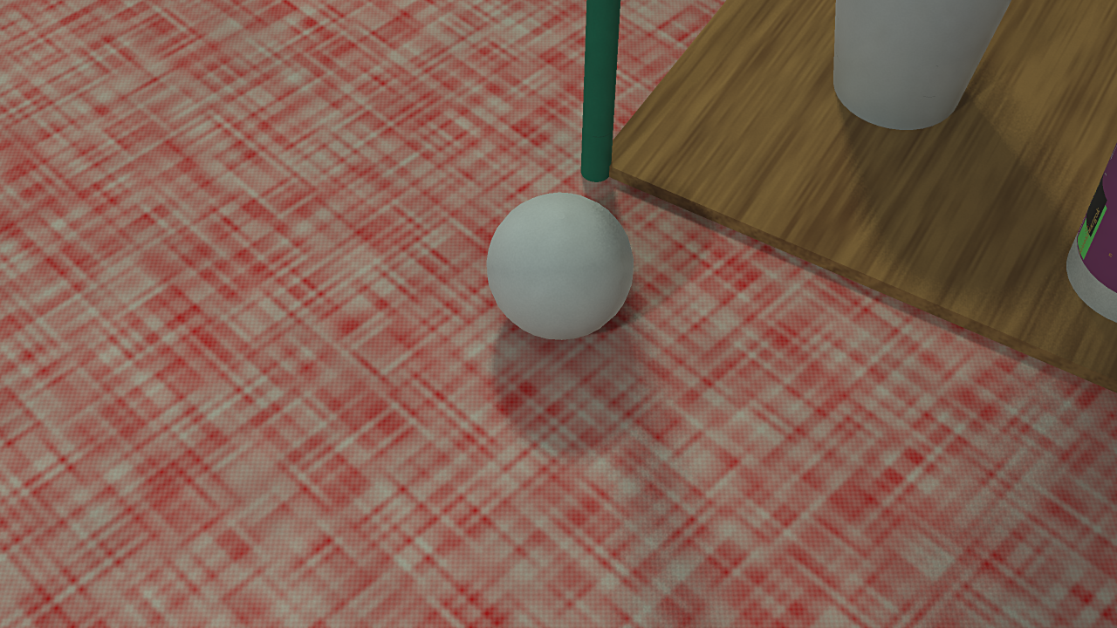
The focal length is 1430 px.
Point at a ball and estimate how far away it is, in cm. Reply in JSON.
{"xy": [559, 266], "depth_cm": 52.3}
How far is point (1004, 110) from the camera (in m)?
0.642
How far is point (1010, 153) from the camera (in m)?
0.625
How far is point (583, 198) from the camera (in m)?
0.544
